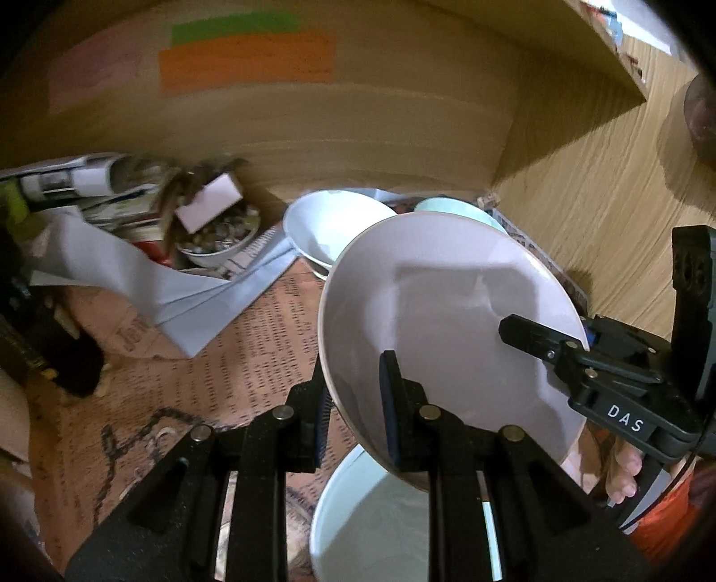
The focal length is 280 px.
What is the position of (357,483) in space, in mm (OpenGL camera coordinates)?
(0, -123, -142)

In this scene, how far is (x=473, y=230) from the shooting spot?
164mm

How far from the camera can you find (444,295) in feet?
0.569

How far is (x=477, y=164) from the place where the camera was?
0.411 meters

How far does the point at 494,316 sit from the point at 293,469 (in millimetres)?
159

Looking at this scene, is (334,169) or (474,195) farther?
(474,195)

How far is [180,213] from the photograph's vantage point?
24.0 cm

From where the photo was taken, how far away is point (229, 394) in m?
0.200

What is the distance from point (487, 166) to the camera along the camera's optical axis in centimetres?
41.9

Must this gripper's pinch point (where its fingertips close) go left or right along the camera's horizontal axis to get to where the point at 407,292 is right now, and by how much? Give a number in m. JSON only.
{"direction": "right", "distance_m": 0.031}

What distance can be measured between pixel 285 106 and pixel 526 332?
32.7 centimetres

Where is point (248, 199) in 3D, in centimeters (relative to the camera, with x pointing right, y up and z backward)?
(-14.6, 11.8, -33.4)

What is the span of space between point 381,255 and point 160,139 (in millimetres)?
304

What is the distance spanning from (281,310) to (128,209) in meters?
0.184

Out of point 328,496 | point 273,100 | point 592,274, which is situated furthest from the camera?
point 592,274

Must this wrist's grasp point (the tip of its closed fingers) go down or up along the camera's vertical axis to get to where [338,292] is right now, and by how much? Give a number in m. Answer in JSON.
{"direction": "up", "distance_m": 0.033}

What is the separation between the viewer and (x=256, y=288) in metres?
0.277

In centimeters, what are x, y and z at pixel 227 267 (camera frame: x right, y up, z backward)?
(-14.1, 2.2, -27.4)

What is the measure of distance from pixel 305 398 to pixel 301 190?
32.6cm

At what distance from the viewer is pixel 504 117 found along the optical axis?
13.65 inches

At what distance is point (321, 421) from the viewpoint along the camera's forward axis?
79 millimetres

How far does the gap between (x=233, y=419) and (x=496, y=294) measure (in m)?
0.219

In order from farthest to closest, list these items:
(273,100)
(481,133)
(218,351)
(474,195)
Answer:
(474,195)
(481,133)
(273,100)
(218,351)

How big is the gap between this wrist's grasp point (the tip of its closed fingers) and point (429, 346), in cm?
5.3

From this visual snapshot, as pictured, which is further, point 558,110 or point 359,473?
point 558,110

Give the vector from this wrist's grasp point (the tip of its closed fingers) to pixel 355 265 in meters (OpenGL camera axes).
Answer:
(-0.001, 0.046, -0.004)

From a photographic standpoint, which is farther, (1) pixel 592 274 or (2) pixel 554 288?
(1) pixel 592 274
